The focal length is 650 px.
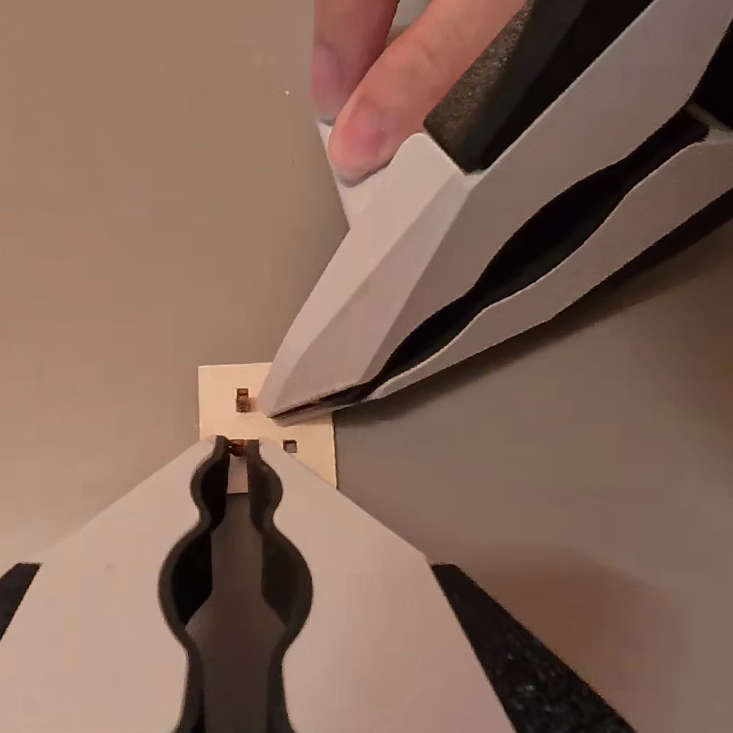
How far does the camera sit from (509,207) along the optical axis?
0.409ft

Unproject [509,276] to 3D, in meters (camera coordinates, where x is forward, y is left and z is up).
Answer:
(0.147, -0.026, 0.015)

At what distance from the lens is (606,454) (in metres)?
0.168

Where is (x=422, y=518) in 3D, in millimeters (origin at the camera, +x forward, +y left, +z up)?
(155, -12, -38)

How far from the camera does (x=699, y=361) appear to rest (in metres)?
0.181

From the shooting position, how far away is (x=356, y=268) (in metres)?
0.128

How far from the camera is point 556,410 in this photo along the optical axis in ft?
0.560

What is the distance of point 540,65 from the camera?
0.106m

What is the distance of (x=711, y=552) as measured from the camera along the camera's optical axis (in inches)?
6.44

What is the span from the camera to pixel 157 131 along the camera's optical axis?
0.183m

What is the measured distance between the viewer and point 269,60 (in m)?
0.196
